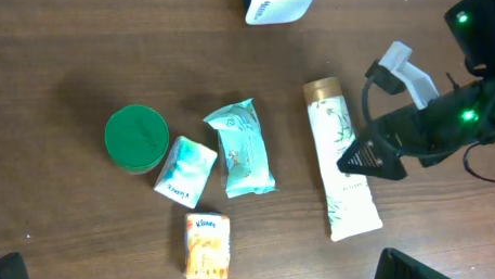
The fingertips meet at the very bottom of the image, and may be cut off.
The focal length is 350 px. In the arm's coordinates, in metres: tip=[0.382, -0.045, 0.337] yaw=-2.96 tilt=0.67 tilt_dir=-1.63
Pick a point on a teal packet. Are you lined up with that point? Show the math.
Teal packet: at (233, 119)
Where the gripper would land if lowered vertically: (150, 226)
Offset right in the image ≈ 0.090 m
Offset up in the image ≈ 0.126 m
Image right, in the arm's axes = (cos(yaw), sin(yaw)) = (cos(-2.96), sin(-2.96)) = (-0.984, -0.181)
Image up, in the arm's axes = (-sin(yaw), cos(yaw)) = (0.181, -0.984)
Move = offset right · image right + offset up · image up = 0.090 · (-0.984, -0.181) + 0.126 · (0.181, -0.984) = (-0.066, -0.140) m
Goal = tip + move = (0.382, -0.045) + (-0.066, -0.140) = (0.316, -0.185) m
Distance to move = √((-0.066)² + (-0.140)²) = 0.155 m
Lined up (within 0.02 m)? 0.155 ≥ 0.02, so no
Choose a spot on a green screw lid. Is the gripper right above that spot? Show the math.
Green screw lid: at (137, 135)
Where the gripper would land if lowered vertically: (150, 226)
Offset right in the image ≈ -0.021 m
Offset up in the image ≈ 0.094 m
Image right, in the arm's axes = (cos(yaw), sin(yaw)) = (cos(-2.96), sin(-2.96)) = (-0.984, -0.181)
Image up, in the arm's axes = (-sin(yaw), cos(yaw)) = (0.181, -0.984)
Move = offset right · image right + offset up · image up = -0.021 · (-0.984, -0.181) + 0.094 · (0.181, -0.984) = (0.038, -0.089) m
Goal = tip + move = (0.382, -0.045) + (0.038, -0.089) = (0.420, -0.134) m
Distance to move = √(0.038² + (-0.089)²) = 0.097 m
Lined up (within 0.02 m)? 0.097 ≥ 0.02, so no
